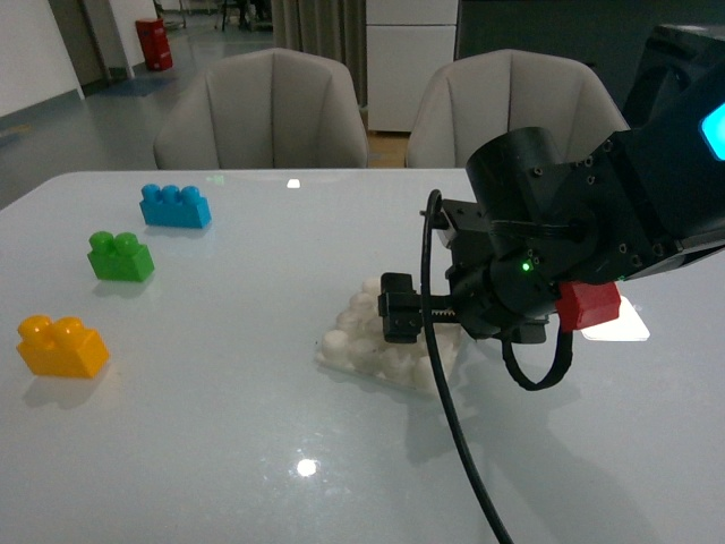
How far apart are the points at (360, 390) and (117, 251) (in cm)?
34.6
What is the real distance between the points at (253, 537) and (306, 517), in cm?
3.9
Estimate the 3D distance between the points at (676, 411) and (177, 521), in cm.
43.0
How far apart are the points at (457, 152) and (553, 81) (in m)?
0.31
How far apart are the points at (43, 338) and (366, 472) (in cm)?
32.0
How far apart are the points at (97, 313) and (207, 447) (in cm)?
26.0
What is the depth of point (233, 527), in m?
0.32
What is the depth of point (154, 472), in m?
0.36
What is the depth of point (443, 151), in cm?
97.6
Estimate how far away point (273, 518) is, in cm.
32.5
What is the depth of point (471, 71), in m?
1.01
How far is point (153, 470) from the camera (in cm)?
36.1
